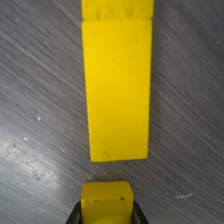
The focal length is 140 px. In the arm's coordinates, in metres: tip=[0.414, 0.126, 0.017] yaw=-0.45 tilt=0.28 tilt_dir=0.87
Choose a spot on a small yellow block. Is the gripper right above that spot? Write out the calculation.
Small yellow block: at (107, 216)
Going straight down, the gripper lands at: (110, 208)
Offset right in the picture ~ -0.003 m
Offset up in the picture ~ 0.007 m (measured in the arm's xy plane; from this camera angle, the point appears below the landing spot)
Picture right, in the arm's axes = (cos(yaw), sin(yaw)) = (cos(-0.45), sin(-0.45)) = (0.900, -0.435)
Picture up, in the arm's axes = (-sin(yaw), cos(yaw)) = (0.435, 0.900)
Move = offset right * picture right + offset up * picture up = -0.003 * (0.900, -0.435) + 0.007 * (0.435, 0.900) = (0.000, 0.008) m
Goal = tip + move = (0.414, 0.126) + (0.000, 0.008) = (0.414, 0.134) m
Distance to move = sqrt(0.000**2 + 0.008**2) = 0.008 m
Lined up (within 0.02 m)? 0.008 < 0.02, so yes
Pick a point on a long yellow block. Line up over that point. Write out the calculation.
Long yellow block: at (117, 91)
Going straight down, the gripper lands at: (110, 208)
Offset right in the picture ~ 0.001 m
Offset up in the picture ~ 0.070 m
Picture right, in the arm's axes = (cos(yaw), sin(yaw)) = (cos(-0.45), sin(-0.45)) = (0.900, -0.435)
Picture up, in the arm's axes = (-sin(yaw), cos(yaw)) = (0.435, 0.900)
Move = offset right * picture right + offset up * picture up = 0.001 * (0.900, -0.435) + 0.070 * (0.435, 0.900) = (0.031, 0.063) m
Goal = tip + move = (0.414, 0.126) + (0.031, 0.063) = (0.445, 0.189) m
Distance to move = sqrt(0.031**2 + 0.063**2) = 0.070 m
Lined up before the move (within 0.02 m)? 0.070 >= 0.02, so no
